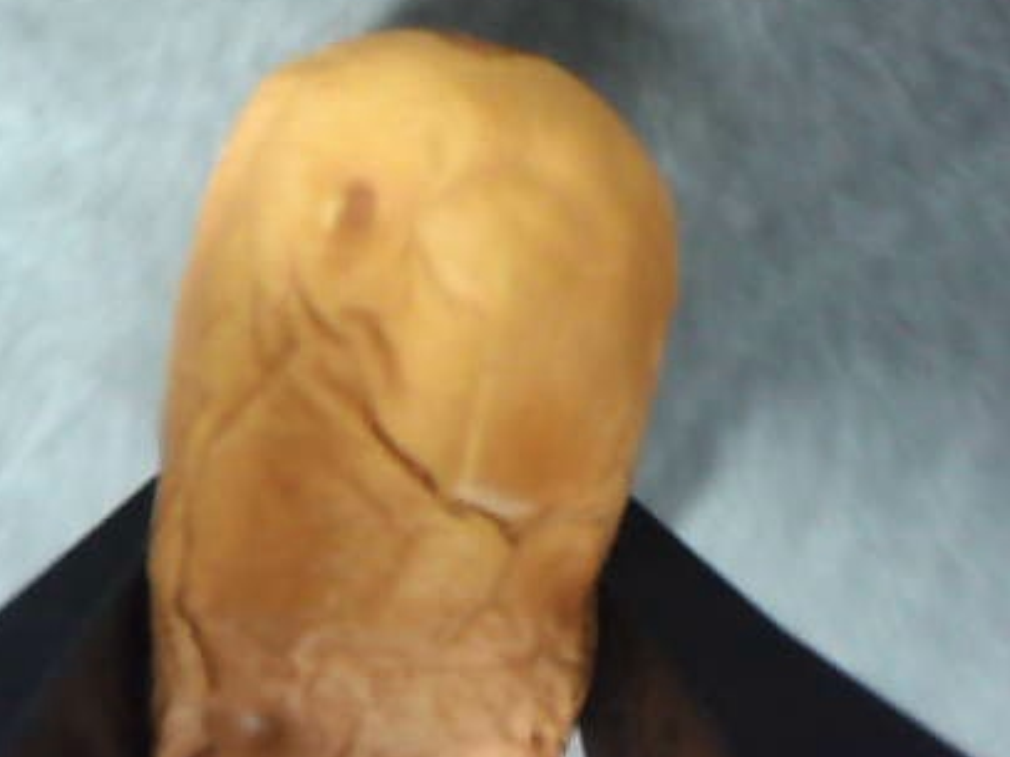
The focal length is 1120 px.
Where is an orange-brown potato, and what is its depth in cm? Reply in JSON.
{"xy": [400, 413], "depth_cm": 10.0}
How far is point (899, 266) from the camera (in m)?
0.133
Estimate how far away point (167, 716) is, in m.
0.107
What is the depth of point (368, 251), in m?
0.103
